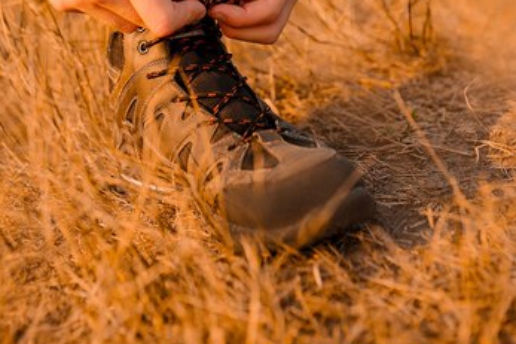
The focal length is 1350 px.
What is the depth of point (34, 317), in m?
0.940
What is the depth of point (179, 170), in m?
1.055
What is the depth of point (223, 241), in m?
1.000
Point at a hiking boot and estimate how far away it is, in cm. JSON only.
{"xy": [226, 139], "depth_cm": 104.3}
